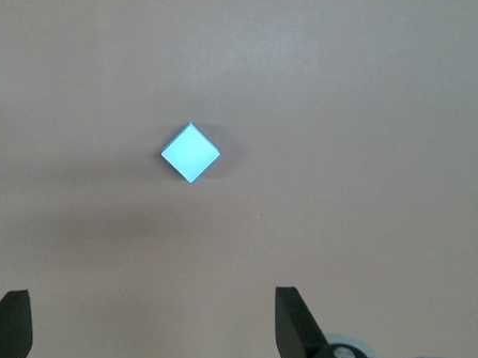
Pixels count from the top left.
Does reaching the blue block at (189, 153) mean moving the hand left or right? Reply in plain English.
To center on the blue block at (189, 153), the arm must translate right.
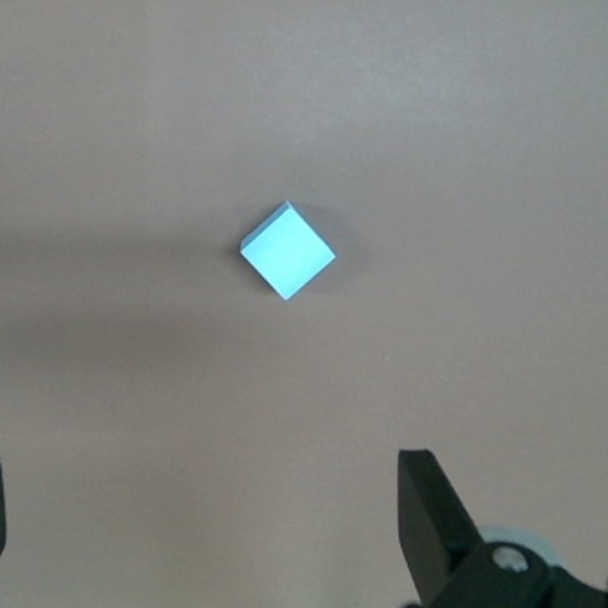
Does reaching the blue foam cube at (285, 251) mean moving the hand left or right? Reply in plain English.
To center on the blue foam cube at (285, 251), the arm must translate right.
